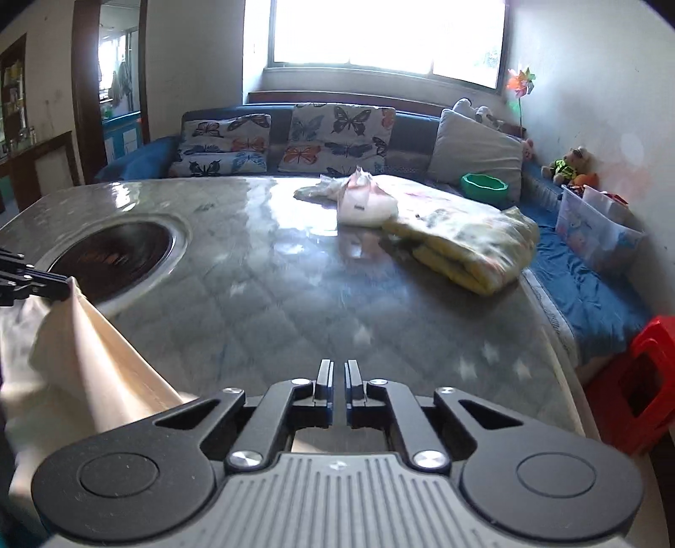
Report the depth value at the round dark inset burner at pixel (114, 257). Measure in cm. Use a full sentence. The round dark inset burner at pixel (114, 257) appears at a camera distance of 37.6 centimetres.
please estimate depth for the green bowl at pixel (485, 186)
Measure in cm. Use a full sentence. Relative to the camera, the green bowl at pixel (485, 186) sits at a depth of 153.8 centimetres.
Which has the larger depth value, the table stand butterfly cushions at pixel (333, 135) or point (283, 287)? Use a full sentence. Comparing point (283, 287) and the table stand butterfly cushions at pixel (333, 135), the more distant object is the table stand butterfly cushions at pixel (333, 135).
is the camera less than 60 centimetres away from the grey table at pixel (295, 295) Yes.
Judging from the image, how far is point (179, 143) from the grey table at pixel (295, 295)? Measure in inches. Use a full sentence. A string stretched from point (179, 143) to the grey table at pixel (295, 295) would measure 76.5 inches.
